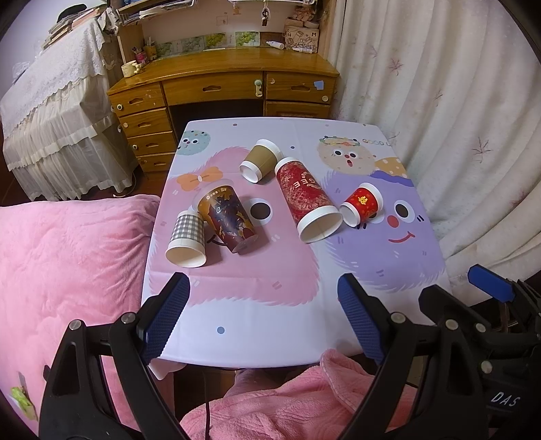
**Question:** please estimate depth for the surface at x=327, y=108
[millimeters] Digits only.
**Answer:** 965

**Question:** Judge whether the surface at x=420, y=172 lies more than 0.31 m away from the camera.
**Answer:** Yes.

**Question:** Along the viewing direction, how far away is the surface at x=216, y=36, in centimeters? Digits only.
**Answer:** 96.7

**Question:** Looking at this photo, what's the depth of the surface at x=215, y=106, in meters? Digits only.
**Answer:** 0.951

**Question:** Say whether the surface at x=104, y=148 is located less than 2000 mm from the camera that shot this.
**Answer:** Yes.

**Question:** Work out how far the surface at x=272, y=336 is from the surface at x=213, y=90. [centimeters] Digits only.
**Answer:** 101.7

